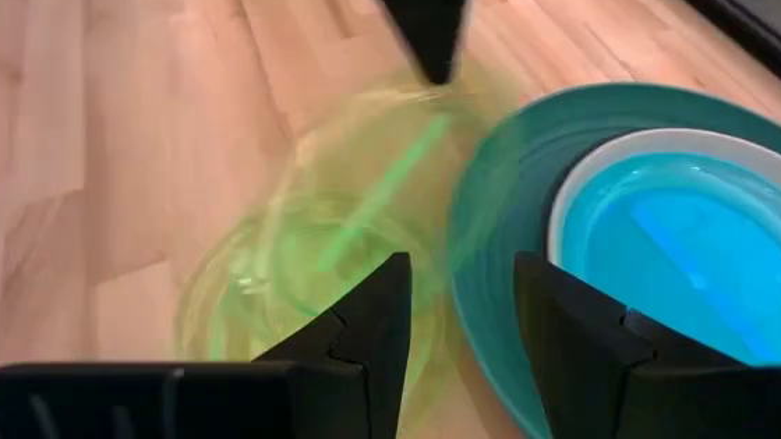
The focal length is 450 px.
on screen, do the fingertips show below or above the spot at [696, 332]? above
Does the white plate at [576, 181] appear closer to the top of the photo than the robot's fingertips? yes
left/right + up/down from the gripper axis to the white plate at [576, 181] right: 7.9 centimeters / down: 3.4 centimeters
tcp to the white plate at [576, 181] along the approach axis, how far 15.8 centimeters
